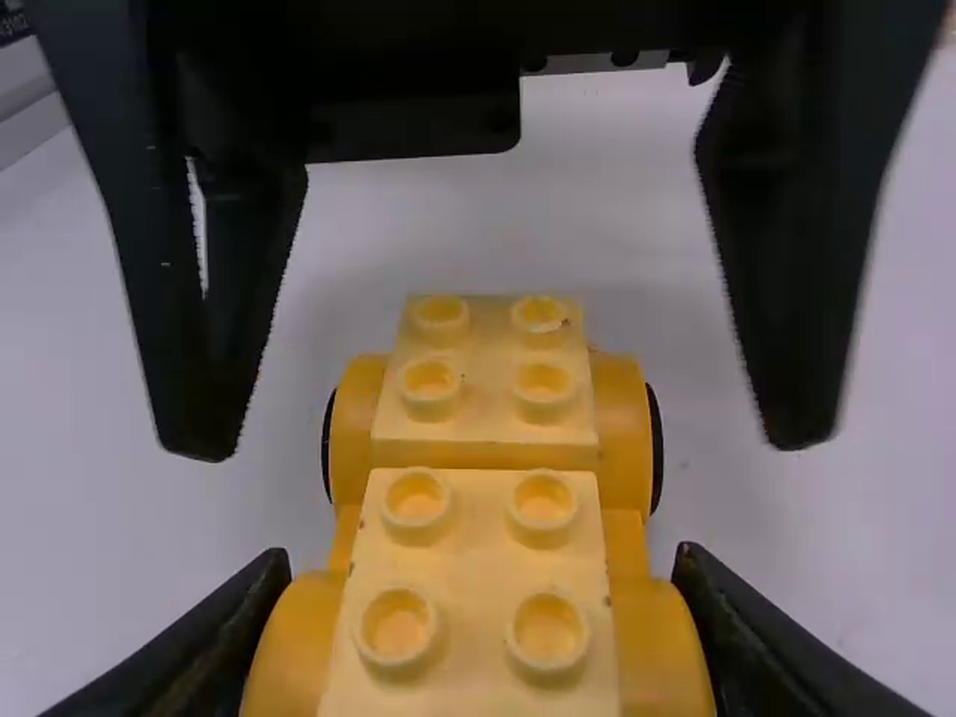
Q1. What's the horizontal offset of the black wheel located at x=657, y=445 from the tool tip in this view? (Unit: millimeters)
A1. 31 to the right

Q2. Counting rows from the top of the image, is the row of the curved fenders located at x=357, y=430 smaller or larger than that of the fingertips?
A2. smaller

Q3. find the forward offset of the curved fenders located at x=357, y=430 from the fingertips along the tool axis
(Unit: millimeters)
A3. 15

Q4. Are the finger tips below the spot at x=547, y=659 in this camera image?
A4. no

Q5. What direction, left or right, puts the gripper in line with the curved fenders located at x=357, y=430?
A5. left

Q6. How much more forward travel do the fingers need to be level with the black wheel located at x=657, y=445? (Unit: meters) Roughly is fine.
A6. 0.02

